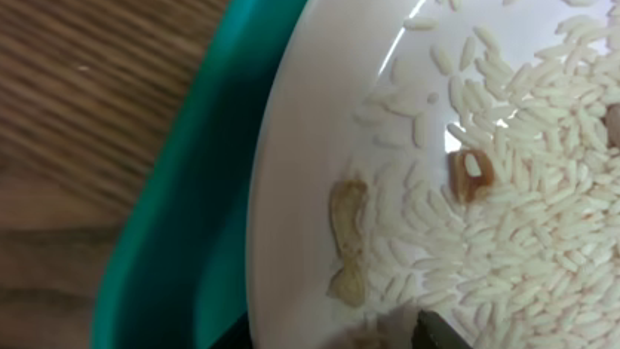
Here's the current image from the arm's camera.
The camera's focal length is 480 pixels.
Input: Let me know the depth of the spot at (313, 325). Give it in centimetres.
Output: It's about 8.7 centimetres away.
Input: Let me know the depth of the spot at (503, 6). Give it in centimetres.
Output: It's about 8.7 centimetres away.
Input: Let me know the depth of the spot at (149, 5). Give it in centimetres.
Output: It's about 10.5 centimetres away.
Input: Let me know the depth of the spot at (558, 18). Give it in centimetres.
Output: It's about 8.7 centimetres away.
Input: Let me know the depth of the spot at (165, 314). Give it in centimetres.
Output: It's about 9.4 centimetres away.
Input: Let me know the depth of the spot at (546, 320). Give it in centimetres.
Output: It's about 8.9 centimetres away.
